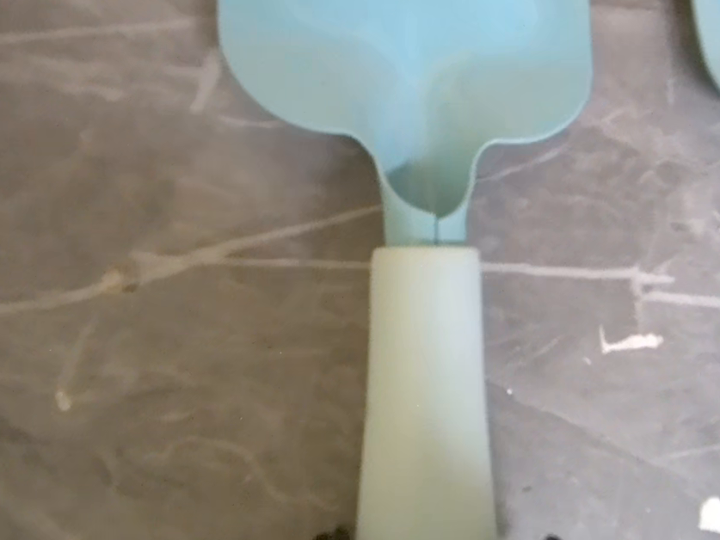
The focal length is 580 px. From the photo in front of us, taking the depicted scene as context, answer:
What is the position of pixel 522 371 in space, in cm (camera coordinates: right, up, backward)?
(3.1, -1.8, -10.6)

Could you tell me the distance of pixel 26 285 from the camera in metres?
0.095

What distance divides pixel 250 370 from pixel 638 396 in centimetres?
7.4

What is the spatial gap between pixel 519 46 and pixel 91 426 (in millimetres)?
93

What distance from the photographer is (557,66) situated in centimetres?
10.0

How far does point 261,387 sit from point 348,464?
0.065ft

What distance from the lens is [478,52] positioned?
0.099m

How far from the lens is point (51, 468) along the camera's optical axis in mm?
96

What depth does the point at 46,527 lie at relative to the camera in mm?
96

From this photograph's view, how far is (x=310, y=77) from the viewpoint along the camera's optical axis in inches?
3.74

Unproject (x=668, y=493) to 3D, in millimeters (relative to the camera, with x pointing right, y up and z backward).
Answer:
(62, -42, -110)

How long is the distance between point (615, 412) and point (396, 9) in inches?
3.20

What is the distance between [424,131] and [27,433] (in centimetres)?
7.6

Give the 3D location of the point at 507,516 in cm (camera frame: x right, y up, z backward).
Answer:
(2.8, -4.2, -10.5)

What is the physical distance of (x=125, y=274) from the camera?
3.82 inches

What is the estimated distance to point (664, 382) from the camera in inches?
4.31

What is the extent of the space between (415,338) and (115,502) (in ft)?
0.174

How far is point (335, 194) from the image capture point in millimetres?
101
